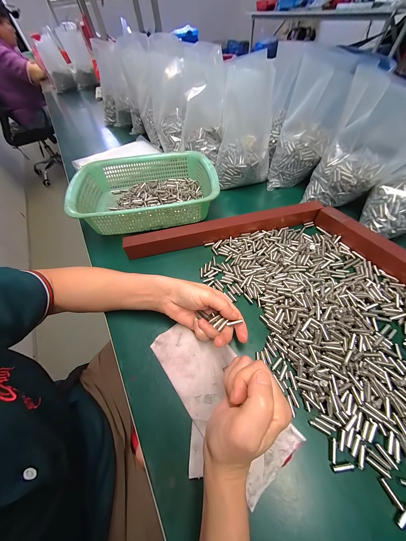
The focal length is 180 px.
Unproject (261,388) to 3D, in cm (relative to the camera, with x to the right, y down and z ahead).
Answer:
(4.5, 8.9, 14.0)

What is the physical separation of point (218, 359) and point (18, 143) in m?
2.52

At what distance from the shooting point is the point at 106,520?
26.8 cm

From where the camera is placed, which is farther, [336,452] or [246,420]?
[336,452]

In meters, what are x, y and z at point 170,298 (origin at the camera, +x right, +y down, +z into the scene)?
(-0.045, 0.039, 0.251)

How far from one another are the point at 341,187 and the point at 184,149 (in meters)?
0.38

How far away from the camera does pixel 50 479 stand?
6.64 inches

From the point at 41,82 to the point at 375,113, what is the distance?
2.21 m

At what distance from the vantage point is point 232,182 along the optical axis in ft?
1.53

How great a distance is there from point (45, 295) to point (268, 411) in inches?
12.23

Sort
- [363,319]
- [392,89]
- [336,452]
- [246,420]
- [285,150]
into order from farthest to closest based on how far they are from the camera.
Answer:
[285,150], [392,89], [363,319], [336,452], [246,420]

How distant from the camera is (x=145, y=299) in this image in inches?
10.39

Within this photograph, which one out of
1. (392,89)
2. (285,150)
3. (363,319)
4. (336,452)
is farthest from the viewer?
(285,150)

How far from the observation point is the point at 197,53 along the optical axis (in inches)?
18.71

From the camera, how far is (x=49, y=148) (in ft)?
6.06

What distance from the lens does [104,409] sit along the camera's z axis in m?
0.38

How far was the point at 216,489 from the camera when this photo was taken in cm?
14.0

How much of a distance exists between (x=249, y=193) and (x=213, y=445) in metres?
0.49

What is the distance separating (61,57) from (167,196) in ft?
4.39

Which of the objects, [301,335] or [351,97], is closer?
[301,335]

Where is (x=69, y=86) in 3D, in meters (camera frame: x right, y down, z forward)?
(-0.812, -1.115, 1.119)

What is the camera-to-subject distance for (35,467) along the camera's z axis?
165 mm

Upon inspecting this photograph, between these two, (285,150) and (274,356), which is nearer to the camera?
(274,356)
